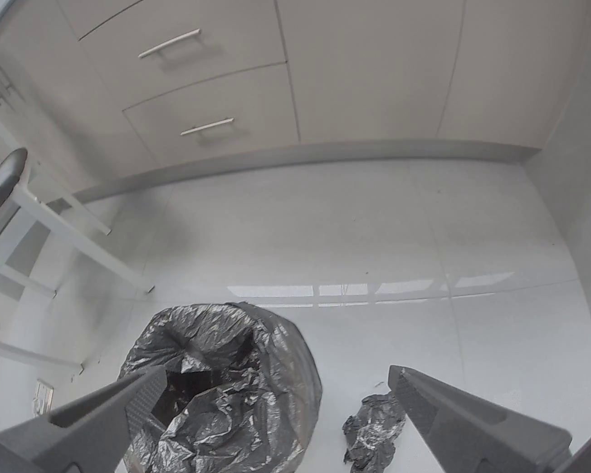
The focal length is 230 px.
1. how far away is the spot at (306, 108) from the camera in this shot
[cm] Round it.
54
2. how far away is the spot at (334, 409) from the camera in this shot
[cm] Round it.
37
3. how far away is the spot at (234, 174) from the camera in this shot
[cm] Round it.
78
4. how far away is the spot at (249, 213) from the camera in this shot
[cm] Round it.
67
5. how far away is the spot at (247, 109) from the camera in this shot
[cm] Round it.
54
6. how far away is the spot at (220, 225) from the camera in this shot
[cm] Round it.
66
